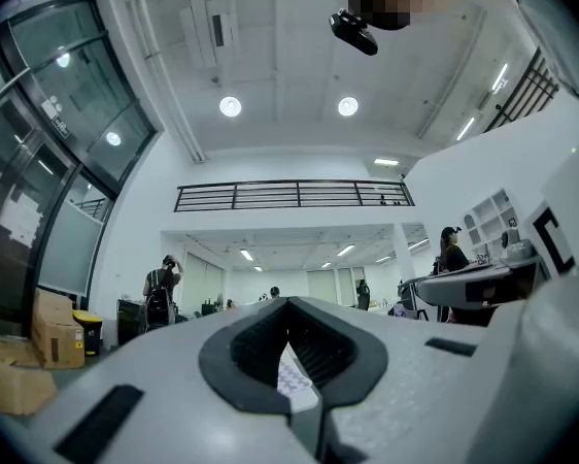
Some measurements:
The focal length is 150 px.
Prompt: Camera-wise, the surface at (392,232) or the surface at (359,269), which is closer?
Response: the surface at (392,232)

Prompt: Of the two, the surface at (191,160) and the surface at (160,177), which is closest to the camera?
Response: the surface at (160,177)

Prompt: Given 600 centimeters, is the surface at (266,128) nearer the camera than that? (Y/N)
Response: Y

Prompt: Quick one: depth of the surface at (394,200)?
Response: 384 centimeters

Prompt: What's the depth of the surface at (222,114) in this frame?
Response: 376 centimeters

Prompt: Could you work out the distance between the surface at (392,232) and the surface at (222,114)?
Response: 586 centimeters

